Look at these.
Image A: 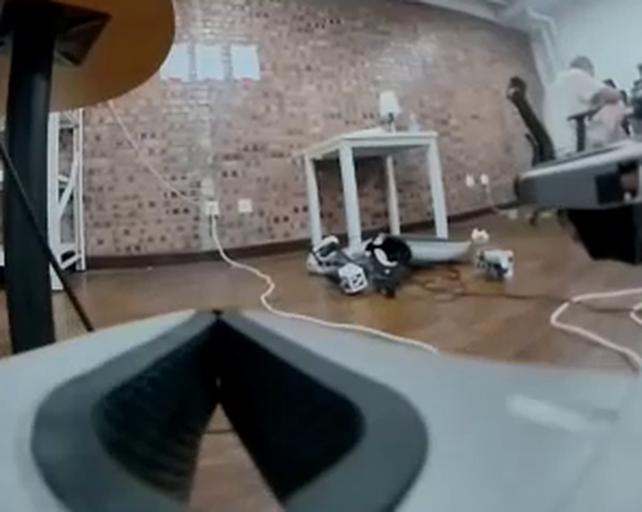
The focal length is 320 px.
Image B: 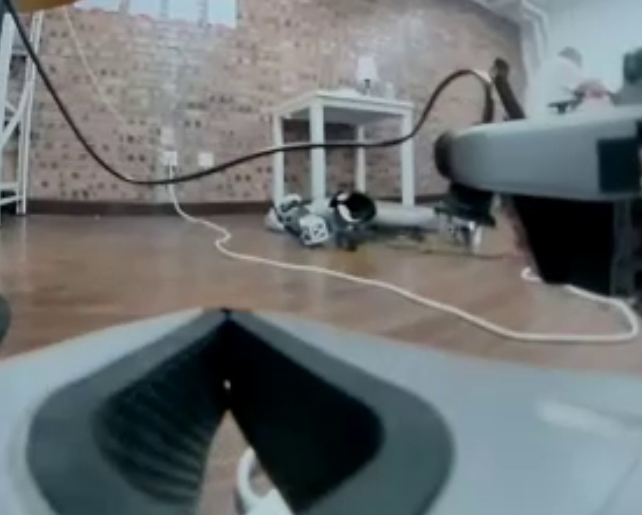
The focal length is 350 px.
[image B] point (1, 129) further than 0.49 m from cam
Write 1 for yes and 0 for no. 1
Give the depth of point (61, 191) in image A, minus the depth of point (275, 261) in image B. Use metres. 0.38 m
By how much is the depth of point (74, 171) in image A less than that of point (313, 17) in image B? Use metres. 0.76 m
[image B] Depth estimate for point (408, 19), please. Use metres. 2.61 m
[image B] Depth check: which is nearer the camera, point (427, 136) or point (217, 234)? point (217, 234)
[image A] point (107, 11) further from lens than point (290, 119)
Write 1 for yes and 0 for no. 0
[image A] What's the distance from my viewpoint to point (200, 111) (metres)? 1.76 m
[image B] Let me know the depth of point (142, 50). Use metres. 1.50 m
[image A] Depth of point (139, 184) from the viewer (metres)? 1.65 m
